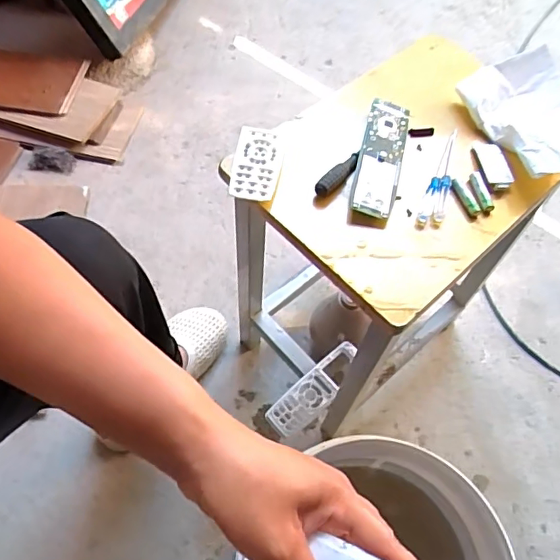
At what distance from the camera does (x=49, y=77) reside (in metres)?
1.10

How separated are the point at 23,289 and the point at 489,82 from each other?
1.565ft

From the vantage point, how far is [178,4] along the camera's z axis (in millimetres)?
1323

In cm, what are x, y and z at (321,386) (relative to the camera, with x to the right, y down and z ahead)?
(5.7, 14.5, 70.8)

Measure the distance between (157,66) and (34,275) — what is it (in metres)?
1.02

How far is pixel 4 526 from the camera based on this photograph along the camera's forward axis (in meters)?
0.71

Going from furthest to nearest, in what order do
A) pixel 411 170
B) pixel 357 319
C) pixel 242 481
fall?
pixel 357 319, pixel 411 170, pixel 242 481

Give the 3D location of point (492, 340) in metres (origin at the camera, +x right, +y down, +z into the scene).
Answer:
(0.368, 0.104, 0.885)

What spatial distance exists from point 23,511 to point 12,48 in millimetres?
1012

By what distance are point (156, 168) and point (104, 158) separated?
4.19 inches

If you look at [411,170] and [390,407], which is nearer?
[411,170]

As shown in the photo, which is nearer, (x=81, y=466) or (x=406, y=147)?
(x=406, y=147)

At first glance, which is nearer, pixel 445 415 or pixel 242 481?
pixel 242 481

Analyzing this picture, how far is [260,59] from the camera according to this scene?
4.108 feet

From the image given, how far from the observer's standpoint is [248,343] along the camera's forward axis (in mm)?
855

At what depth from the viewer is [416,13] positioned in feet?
4.44

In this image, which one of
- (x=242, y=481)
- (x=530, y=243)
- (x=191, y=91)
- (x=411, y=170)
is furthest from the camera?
(x=191, y=91)

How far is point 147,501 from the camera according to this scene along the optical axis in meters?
0.75

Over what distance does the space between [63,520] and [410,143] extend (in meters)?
0.67

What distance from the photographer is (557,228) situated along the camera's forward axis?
3.307 ft

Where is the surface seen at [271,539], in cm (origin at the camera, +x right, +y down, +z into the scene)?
(-0.4, 13.1, 26.5)

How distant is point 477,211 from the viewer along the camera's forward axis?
18.55 inches

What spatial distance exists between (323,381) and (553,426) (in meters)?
0.40
